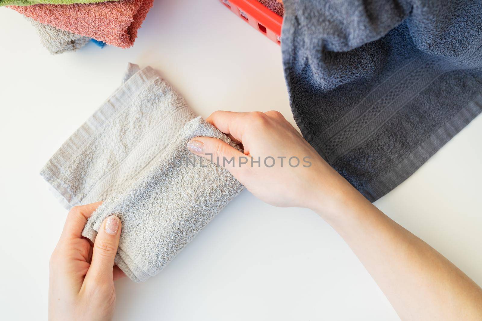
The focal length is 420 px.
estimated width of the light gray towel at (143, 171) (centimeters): 18.2
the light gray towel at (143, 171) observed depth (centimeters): 41.7
